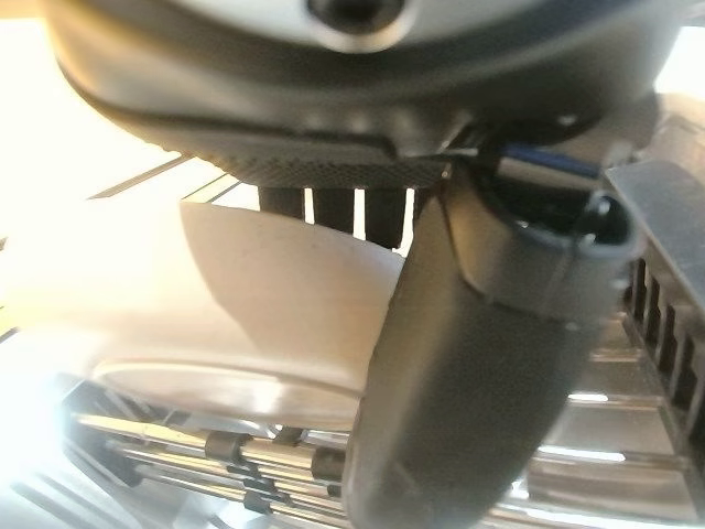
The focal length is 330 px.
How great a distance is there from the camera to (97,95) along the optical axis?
5.3cm

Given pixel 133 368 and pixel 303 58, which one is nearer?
pixel 303 58

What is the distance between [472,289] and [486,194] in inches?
0.65

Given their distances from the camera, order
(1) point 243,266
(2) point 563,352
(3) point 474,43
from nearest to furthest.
(3) point 474,43, (2) point 563,352, (1) point 243,266

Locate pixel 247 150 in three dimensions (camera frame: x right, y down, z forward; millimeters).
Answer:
(-22, -23, 61)

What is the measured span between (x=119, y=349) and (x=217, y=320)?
3.7 cm

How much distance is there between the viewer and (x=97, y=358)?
0.108 m

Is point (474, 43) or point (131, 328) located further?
point (131, 328)

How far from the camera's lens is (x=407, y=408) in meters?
0.074

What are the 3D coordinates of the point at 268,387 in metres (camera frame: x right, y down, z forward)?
(-0.030, 0.033, 0.100)

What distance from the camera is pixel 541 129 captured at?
2.10 inches

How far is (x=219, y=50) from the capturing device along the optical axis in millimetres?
44

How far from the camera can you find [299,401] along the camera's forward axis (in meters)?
0.103

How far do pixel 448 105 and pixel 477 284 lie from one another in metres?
0.030

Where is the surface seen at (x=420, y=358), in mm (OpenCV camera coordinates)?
(11, 17, 69)

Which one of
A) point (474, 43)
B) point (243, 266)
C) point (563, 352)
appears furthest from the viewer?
point (243, 266)

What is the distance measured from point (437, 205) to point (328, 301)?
0.041 metres

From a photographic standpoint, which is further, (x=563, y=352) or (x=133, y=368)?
(x=133, y=368)

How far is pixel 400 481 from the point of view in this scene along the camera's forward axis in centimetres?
8.6

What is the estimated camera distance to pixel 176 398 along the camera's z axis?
121 millimetres

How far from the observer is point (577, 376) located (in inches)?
2.63
